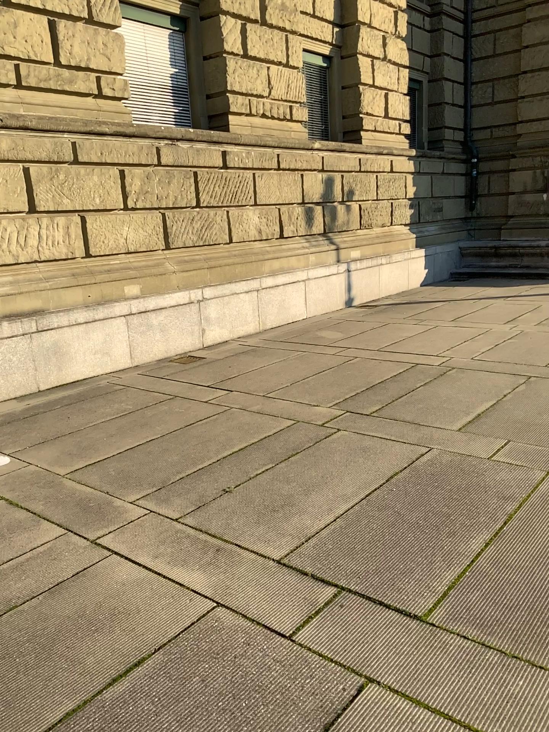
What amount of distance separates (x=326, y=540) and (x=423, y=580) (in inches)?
21.4

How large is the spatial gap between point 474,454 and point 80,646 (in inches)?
105

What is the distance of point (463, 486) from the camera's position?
3.53 meters

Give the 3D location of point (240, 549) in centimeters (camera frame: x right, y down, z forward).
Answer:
(-16, 95, 301)

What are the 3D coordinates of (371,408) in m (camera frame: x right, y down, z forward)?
(0.81, 0.42, 4.98)

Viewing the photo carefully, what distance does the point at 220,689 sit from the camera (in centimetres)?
211

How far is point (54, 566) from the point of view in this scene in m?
2.95

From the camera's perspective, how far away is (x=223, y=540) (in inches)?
122

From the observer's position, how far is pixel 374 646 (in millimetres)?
2117

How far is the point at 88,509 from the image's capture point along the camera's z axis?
353cm

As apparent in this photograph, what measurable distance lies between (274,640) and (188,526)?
106 centimetres

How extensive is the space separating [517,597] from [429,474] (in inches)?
50.3

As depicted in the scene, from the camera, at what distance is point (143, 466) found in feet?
13.5

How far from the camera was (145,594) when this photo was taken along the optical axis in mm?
2656

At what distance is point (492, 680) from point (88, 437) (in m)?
3.52

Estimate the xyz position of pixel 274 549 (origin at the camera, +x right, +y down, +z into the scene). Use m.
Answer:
(0.01, 0.95, 3.01)

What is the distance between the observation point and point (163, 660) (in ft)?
7.41
